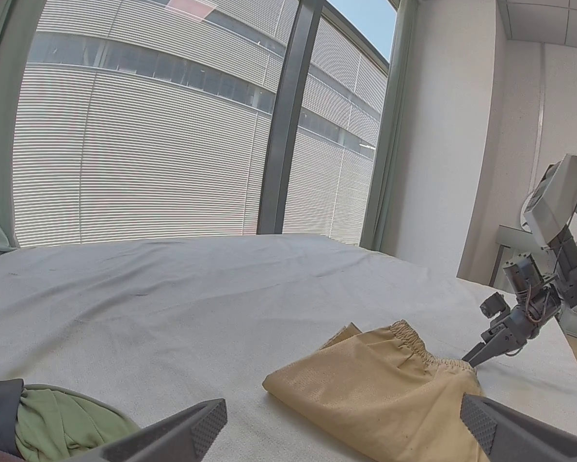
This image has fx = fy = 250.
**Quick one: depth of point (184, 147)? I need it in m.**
~1.23 m.

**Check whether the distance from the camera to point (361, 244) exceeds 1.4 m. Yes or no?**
Yes.

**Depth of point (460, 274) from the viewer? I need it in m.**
~1.81 m.

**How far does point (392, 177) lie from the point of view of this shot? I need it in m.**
~2.04 m.

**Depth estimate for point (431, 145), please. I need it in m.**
~1.88 m.

